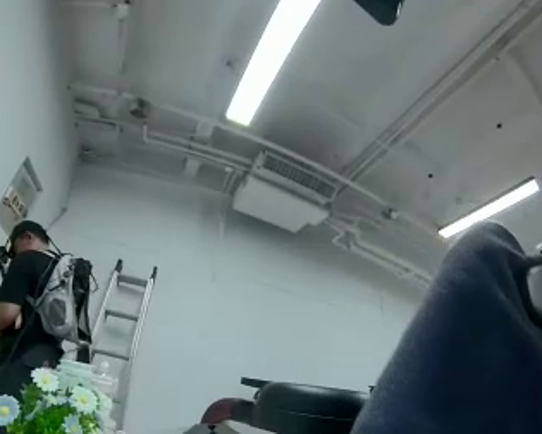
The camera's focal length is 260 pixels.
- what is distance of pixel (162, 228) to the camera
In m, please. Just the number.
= 2.71
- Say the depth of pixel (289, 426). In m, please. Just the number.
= 0.13
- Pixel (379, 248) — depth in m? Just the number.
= 3.45
